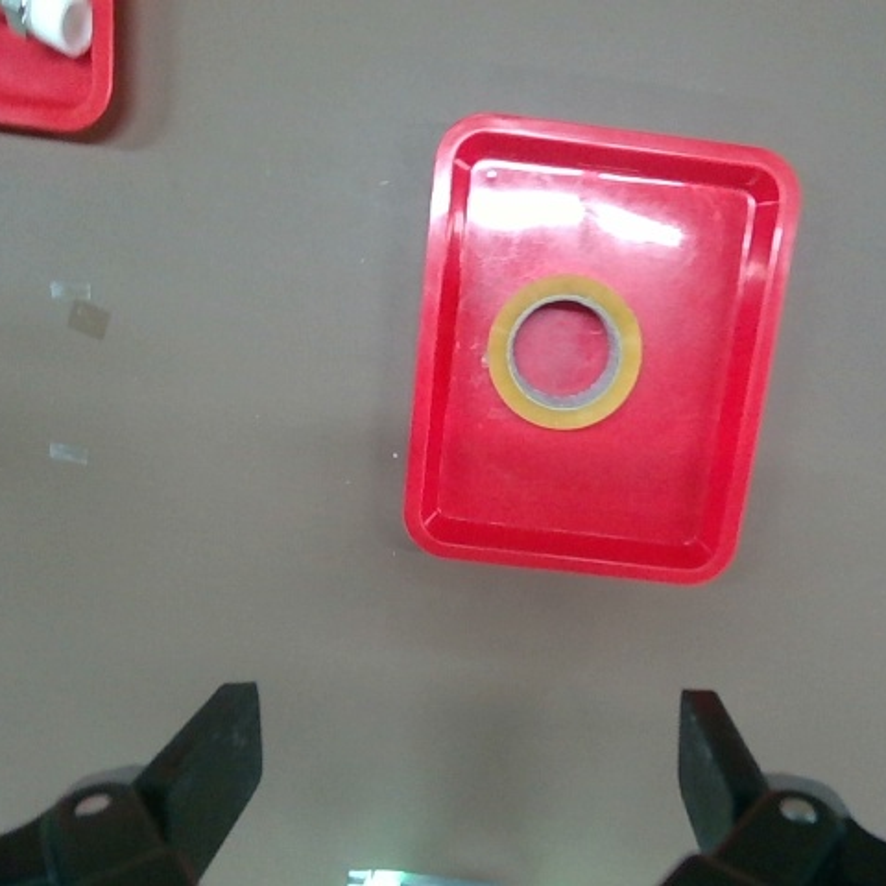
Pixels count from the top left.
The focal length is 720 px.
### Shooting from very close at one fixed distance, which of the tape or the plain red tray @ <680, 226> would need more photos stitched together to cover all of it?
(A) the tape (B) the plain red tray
(B)

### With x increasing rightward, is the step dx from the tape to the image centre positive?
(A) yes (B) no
(B)

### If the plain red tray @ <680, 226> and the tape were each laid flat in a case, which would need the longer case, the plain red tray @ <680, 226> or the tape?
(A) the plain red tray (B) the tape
(A)

